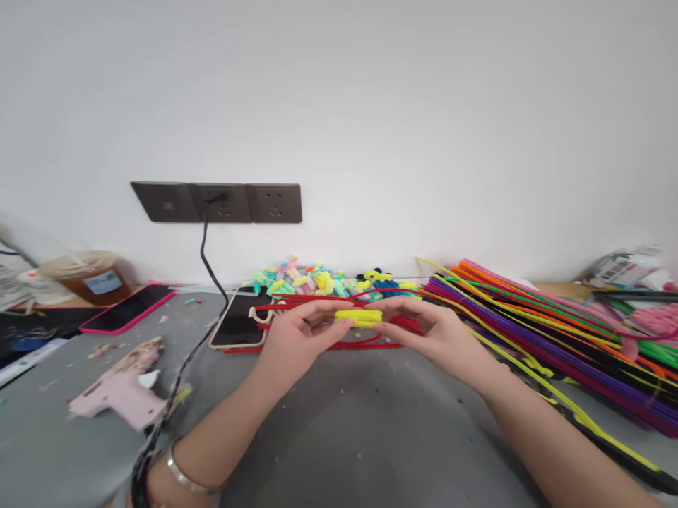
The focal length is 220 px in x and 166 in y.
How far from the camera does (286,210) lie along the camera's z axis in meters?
0.361

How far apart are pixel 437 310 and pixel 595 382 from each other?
0.217m

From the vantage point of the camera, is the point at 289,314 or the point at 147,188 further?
the point at 147,188

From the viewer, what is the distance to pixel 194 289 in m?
0.436

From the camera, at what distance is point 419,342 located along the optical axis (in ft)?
0.696

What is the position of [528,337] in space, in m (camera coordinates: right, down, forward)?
(0.249, 0.147, 0.307)

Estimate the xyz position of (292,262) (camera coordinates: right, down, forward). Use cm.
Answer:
(-9.3, 2.3, 42.8)

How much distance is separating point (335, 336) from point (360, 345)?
0.413ft

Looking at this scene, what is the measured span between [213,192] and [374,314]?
0.325 meters

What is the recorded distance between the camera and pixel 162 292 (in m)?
0.491

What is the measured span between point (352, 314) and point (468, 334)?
11.1 centimetres

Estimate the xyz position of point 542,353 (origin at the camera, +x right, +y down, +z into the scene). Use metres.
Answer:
(0.254, 0.167, 0.293)

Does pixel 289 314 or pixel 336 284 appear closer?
pixel 289 314

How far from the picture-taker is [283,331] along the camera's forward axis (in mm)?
217

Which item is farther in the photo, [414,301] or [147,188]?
[147,188]

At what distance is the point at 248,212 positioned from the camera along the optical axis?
0.360 metres

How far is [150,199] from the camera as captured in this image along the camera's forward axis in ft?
1.066

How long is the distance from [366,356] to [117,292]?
499 millimetres

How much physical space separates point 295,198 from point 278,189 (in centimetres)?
3.1

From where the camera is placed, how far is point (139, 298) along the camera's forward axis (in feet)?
1.488

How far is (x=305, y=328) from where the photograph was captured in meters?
0.249
